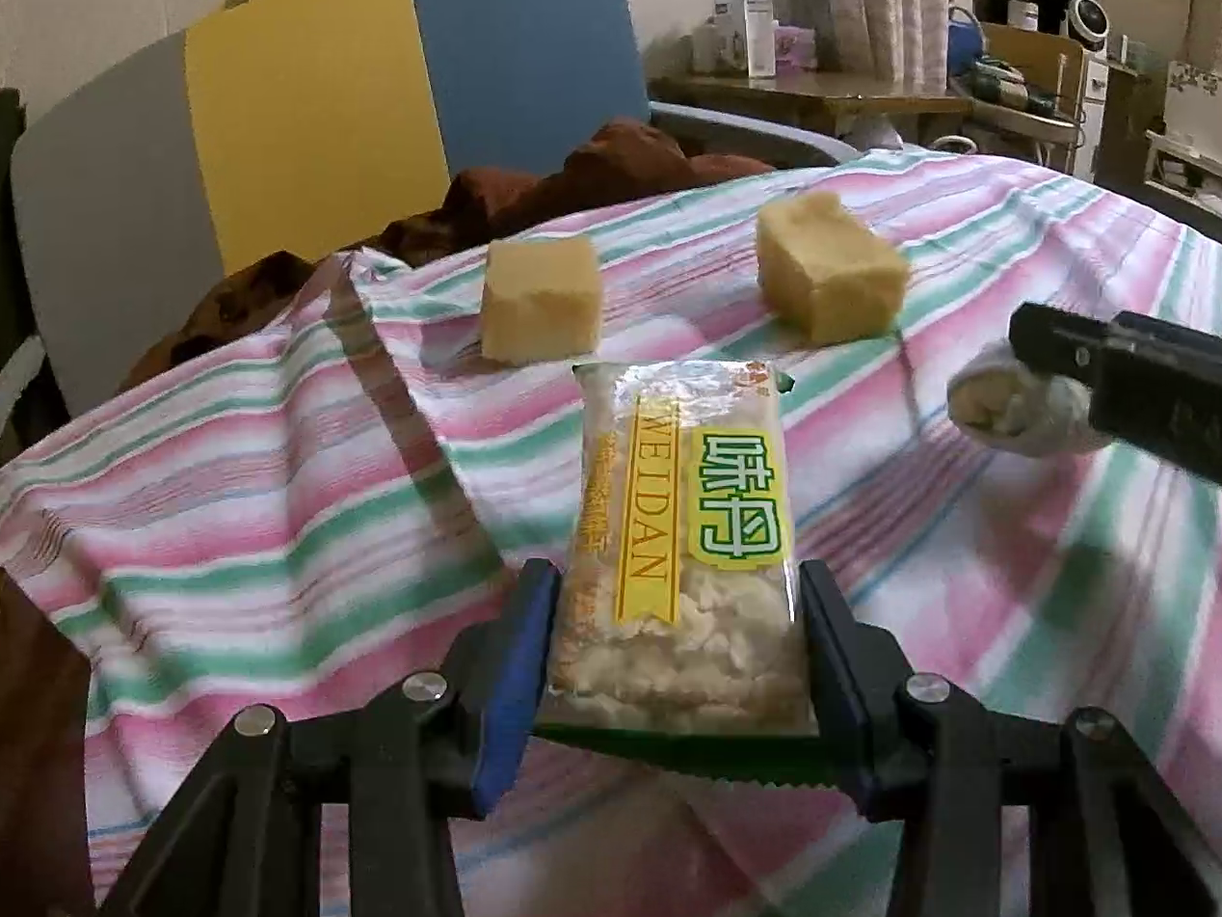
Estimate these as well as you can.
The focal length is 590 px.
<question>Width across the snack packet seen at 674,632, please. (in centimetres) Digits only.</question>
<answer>4</answer>
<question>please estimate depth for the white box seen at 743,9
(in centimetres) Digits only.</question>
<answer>103</answer>
